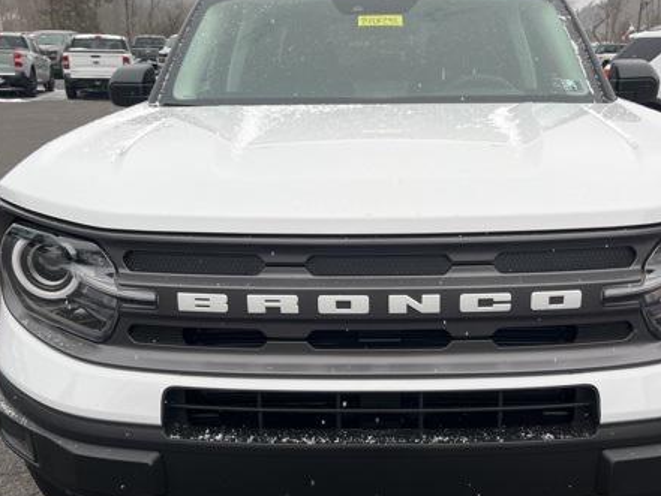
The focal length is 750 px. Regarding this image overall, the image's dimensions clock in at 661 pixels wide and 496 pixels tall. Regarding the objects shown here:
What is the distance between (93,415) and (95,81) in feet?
69.0

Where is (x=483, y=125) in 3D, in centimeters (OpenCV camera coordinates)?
(46, -37, 222)

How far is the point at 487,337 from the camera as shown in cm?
159

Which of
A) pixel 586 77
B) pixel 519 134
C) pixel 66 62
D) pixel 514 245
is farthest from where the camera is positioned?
pixel 66 62

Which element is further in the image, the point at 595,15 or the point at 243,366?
the point at 595,15

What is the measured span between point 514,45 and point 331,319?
199 centimetres

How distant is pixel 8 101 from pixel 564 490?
21960 mm

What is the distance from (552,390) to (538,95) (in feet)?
5.21

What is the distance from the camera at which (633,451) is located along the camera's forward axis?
5.09ft

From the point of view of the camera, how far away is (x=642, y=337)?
161cm

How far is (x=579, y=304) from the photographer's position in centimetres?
155

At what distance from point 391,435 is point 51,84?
26.2 m

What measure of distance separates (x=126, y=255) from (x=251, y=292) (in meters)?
0.30

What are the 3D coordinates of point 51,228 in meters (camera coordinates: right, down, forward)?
(-0.63, -0.04, 1.75)

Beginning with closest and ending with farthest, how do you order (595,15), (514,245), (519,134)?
(514,245) → (519,134) → (595,15)

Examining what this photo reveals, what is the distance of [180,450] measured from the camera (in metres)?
1.61

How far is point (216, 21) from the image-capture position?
3330 mm

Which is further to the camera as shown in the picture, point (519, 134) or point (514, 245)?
point (519, 134)

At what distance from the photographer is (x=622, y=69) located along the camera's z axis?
3.39 metres

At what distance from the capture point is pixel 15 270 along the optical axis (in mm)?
1835

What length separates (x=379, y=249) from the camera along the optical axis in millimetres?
1569

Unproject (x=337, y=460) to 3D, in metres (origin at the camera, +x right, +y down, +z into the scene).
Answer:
(0.02, 0.45, 1.57)
